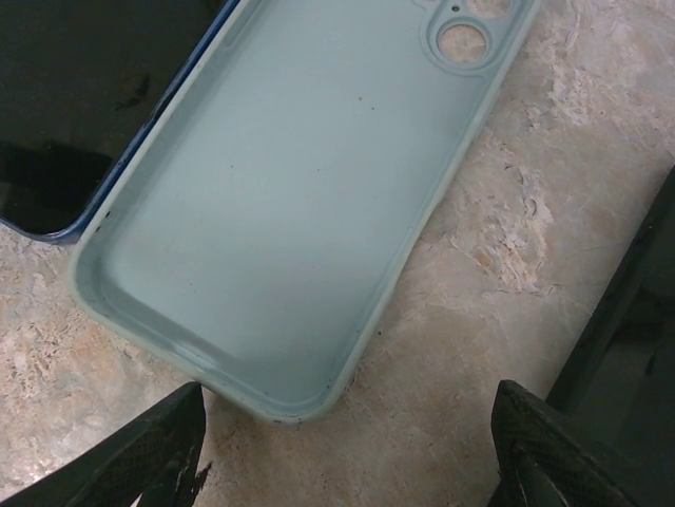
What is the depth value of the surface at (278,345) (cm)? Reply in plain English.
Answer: The surface at (278,345) lies at roughly 10.5 cm from the camera.
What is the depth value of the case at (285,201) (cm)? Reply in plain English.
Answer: The case at (285,201) lies at roughly 11.3 cm from the camera.
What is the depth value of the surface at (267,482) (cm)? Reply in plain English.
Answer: The surface at (267,482) lies at roughly 9.9 cm from the camera.
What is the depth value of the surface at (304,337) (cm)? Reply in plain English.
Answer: The surface at (304,337) lies at roughly 10.6 cm from the camera.
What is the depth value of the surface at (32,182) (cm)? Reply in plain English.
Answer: The surface at (32,182) lies at roughly 10.6 cm from the camera.
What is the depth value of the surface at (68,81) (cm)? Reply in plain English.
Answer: The surface at (68,81) lies at roughly 11.1 cm from the camera.
